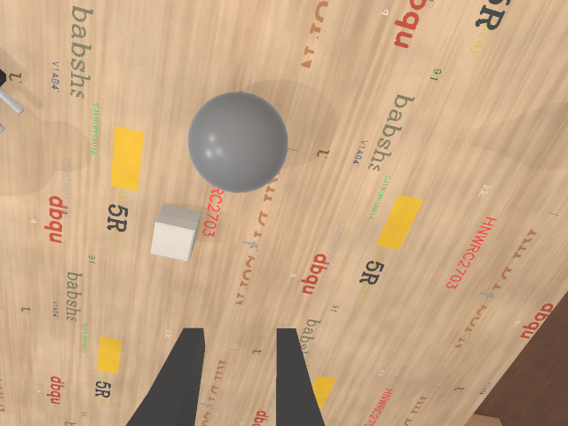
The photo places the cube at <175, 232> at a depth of 11.3 inches.
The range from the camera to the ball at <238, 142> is 8.8 inches.
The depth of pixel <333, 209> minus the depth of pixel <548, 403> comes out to -52.1 inches.
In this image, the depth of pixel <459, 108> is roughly 10.7 inches.
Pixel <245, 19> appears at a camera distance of 9.7 inches.
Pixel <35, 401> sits 16.3 inches from the camera.
